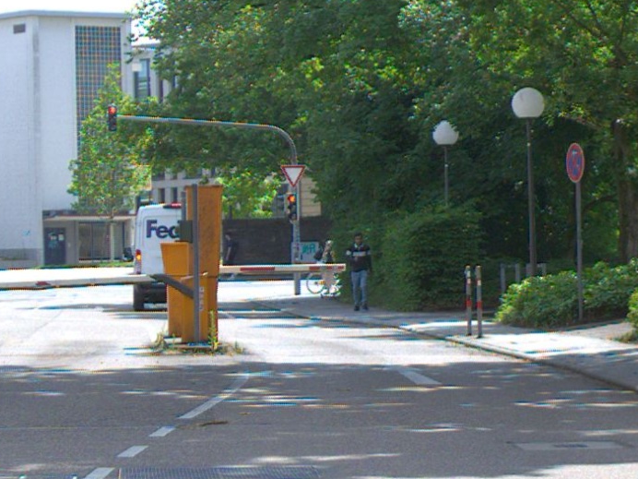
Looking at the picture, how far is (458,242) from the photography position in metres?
65.5

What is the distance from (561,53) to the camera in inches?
2208

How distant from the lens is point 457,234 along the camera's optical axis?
6543 cm

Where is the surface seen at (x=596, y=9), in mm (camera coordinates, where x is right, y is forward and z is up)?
(4475, 51052, 3674)

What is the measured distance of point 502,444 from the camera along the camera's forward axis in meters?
22.6

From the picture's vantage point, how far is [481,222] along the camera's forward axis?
65.6m

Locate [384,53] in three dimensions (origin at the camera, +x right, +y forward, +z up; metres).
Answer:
(1.60, 76.55, 4.45)

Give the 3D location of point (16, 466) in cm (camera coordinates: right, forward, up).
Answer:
(-200, 2080, -149)

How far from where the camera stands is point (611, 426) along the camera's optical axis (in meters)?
24.7

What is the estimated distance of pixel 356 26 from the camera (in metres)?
73.9

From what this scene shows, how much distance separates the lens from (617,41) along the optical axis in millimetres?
56696

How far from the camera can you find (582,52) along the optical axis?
55.5 meters
